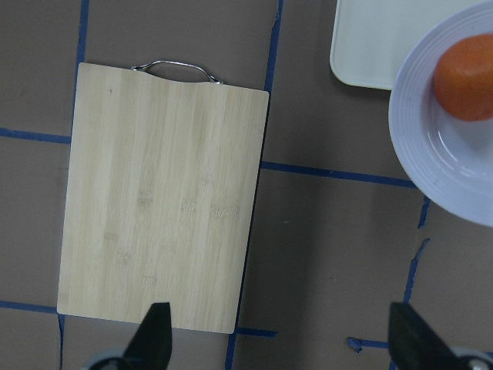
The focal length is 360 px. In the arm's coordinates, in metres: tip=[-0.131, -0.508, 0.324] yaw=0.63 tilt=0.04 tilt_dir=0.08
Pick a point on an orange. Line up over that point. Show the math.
Orange: pixel (463, 79)
Spot straight below the gripper: (250, 199)
Offset right in the picture ~ 0.177 m
Offset up in the picture ~ 0.129 m
Picture right, in the arm's axes = (cos(yaw), sin(yaw)) = (cos(0.63), sin(0.63)) = (0.808, 0.589)
Picture up, in the arm's axes = (-sin(yaw), cos(yaw)) = (-0.589, 0.808)
Move = offset right * picture right + offset up * picture up = 0.177 * (0.808, 0.589) + 0.129 * (-0.589, 0.808) = (0.067, 0.208) m
Goal = tip + move = (-0.131, -0.508) + (0.067, 0.208) = (-0.064, -0.300) m
Distance to move = sqrt(0.067**2 + 0.208**2) = 0.219 m
Lined up before the move (within 0.02 m)? 0.219 >= 0.02, so no
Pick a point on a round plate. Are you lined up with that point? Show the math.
Round plate: pixel (444, 152)
Spot straight below the gripper: (250, 199)
Offset right in the picture ~ 0.181 m
Offset up in the picture ~ 0.066 m
Picture right, in the arm's axes = (cos(yaw), sin(yaw)) = (cos(0.63), sin(0.63)) = (0.808, 0.589)
Picture up, in the arm's axes = (-sin(yaw), cos(yaw)) = (-0.589, 0.808)
Move = offset right * picture right + offset up * picture up = 0.181 * (0.808, 0.589) + 0.066 * (-0.589, 0.808) = (0.107, 0.160) m
Goal = tip + move = (-0.131, -0.508) + (0.107, 0.160) = (-0.024, -0.348) m
Distance to move = sqrt(0.107**2 + 0.160**2) = 0.192 m
Lined up (within 0.02 m)? 0.192 >= 0.02, so no
